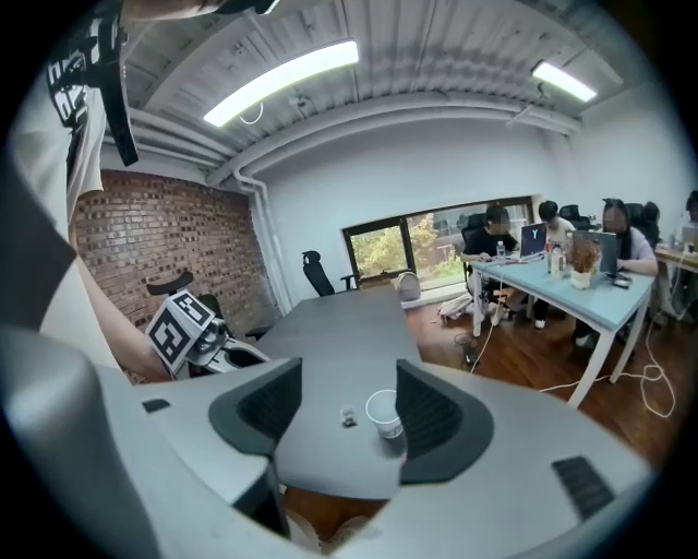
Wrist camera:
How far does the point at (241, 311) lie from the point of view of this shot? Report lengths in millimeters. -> Depth: 1901mm.
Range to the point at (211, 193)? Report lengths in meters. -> It's roughly 1.614m from the lens.
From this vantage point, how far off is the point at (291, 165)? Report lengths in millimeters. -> The point at (291, 165) sits about 2097mm away.
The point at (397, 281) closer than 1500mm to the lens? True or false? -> False
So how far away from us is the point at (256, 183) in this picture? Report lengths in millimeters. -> Approximately 1911mm.
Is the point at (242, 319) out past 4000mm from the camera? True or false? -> False
